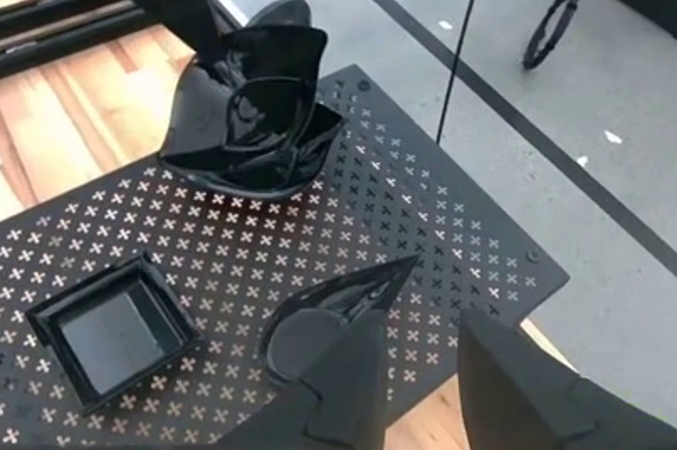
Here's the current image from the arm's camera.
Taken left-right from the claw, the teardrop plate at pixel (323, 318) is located 3.8 centimetres left.
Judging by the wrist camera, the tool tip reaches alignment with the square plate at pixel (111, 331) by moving down.
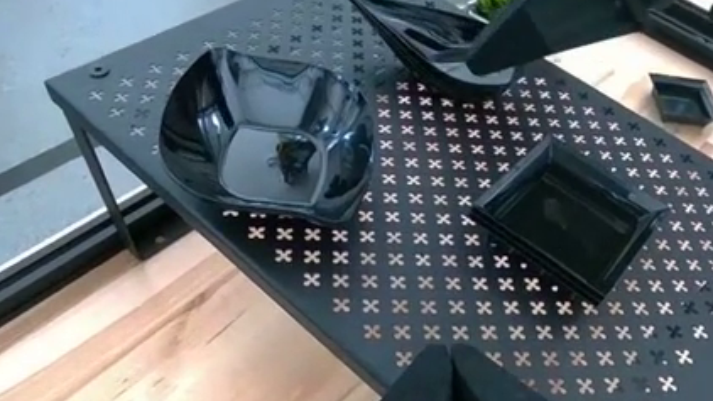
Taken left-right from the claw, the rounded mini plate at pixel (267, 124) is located 7.2 centimetres left.
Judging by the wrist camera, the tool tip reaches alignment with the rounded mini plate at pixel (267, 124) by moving up.
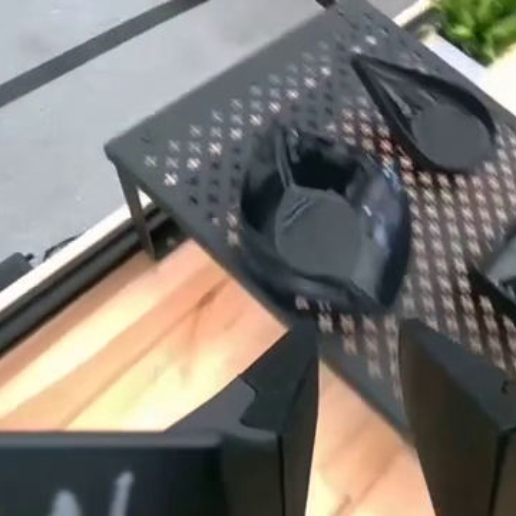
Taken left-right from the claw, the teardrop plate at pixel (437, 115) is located 5.8 centimetres right.
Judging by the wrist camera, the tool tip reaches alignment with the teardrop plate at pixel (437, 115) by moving up.
